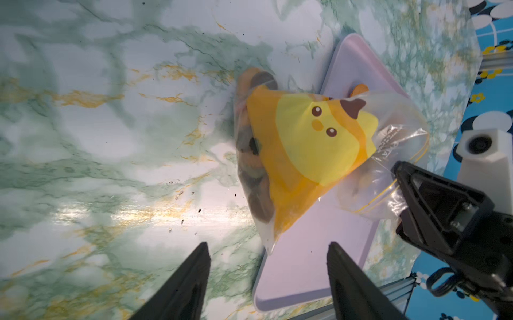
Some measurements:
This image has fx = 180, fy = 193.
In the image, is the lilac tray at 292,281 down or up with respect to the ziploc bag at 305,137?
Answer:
down
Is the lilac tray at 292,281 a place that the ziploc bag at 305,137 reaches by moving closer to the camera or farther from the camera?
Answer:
farther
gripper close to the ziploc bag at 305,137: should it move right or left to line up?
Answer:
right
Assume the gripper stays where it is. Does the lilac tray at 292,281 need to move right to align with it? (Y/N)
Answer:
N
